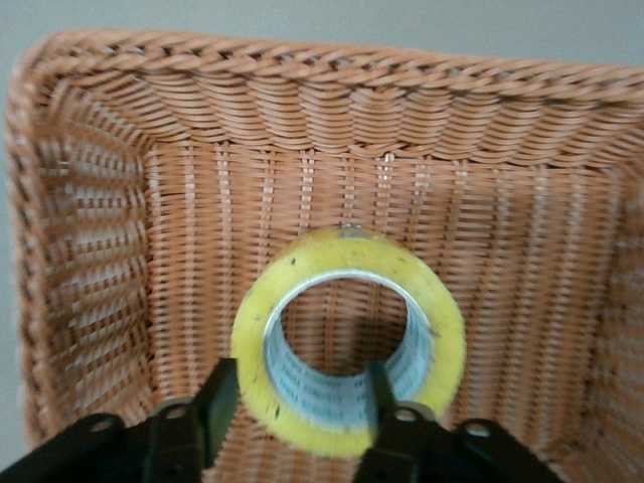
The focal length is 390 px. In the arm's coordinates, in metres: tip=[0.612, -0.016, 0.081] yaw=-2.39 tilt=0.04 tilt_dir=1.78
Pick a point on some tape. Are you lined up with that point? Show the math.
Tape: at (348, 339)
Where the gripper would land: (310, 331)
Error right in the image ~ 0.024 m
Error up in the image ~ -0.006 m
Image right, in the arm's axes = (cos(yaw), sin(yaw)) = (cos(-2.39), sin(-2.39)) = (-0.731, -0.683)
Image up, in the arm's axes = (-sin(yaw), cos(yaw)) = (0.683, -0.731)
Move = error right * image right + error up * image up = 0.024 * (-0.731, -0.683) + (-0.006) * (0.683, -0.731) = (-0.022, -0.012) m
Goal = tip + move = (0.612, -0.016) + (-0.022, -0.012) = (0.590, -0.028) m
Distance to move = sqrt((-0.022)**2 + (-0.012)**2) = 0.025 m
Lined up (within 0.02 m)? 0.025 >= 0.02, so no
